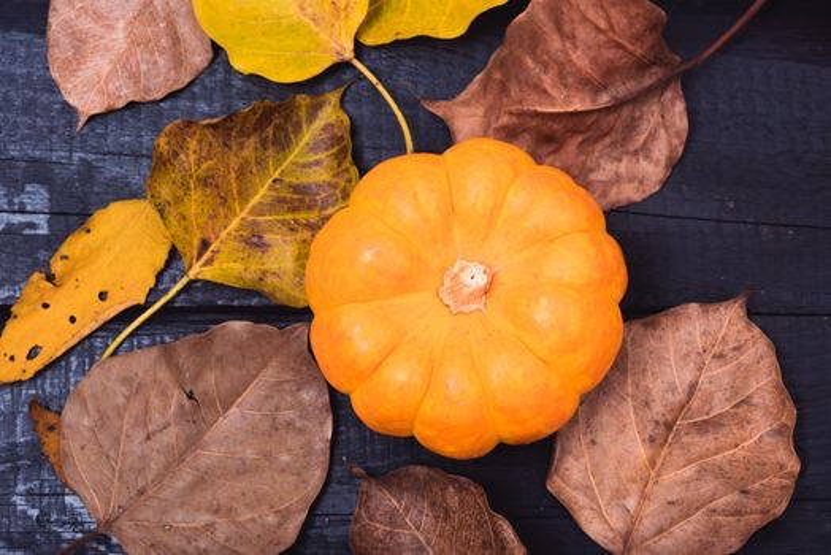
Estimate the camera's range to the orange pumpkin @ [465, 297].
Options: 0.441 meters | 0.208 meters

0.441 meters

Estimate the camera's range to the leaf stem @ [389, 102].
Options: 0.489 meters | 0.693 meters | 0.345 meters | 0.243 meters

0.489 meters

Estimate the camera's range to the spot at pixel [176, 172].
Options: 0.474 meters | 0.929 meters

0.474 meters

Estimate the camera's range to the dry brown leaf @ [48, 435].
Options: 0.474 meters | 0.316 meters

0.474 meters

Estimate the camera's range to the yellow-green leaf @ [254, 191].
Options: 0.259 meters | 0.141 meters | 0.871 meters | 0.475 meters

0.475 meters

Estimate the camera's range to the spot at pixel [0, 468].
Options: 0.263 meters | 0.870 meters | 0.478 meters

0.478 meters

